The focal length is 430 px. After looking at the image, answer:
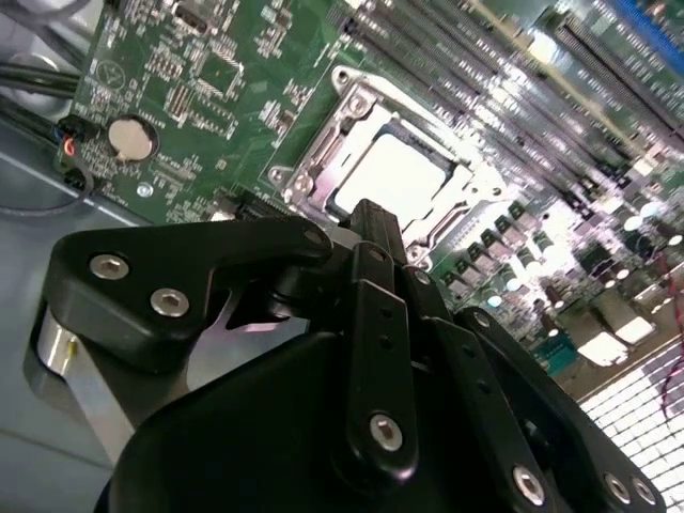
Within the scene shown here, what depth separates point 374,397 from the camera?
2.75 inches

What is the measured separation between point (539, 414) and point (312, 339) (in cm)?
5.7

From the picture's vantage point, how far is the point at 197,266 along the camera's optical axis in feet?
0.280

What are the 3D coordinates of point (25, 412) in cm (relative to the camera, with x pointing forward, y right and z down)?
(13.6, -10.2, 5.1)

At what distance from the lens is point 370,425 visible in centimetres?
6.4

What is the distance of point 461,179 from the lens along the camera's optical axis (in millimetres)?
204

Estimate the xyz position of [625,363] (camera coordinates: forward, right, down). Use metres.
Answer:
(0.232, 0.158, 0.061)

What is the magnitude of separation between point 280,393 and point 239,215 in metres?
0.151

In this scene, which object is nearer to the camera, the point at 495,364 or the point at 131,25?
the point at 495,364

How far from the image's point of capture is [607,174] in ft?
0.646

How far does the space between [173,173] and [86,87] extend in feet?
0.173

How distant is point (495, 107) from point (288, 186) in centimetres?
10.3

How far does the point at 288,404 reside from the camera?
7.1cm

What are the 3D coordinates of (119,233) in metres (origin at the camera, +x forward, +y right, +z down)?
(0.083, -0.043, -0.004)

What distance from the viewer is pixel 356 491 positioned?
6.2 cm

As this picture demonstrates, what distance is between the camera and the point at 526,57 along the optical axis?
178mm

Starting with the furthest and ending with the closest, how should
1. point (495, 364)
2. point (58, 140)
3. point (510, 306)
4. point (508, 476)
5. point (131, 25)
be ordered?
point (510, 306) > point (58, 140) > point (131, 25) > point (495, 364) > point (508, 476)

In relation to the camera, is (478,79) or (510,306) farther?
(510,306)

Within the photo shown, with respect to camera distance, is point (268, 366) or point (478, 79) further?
point (478, 79)

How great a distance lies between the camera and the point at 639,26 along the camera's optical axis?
0.168 metres

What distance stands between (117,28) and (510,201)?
0.198m

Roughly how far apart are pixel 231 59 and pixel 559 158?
0.158m

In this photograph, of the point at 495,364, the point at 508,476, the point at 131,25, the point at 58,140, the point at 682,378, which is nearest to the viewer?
the point at 508,476
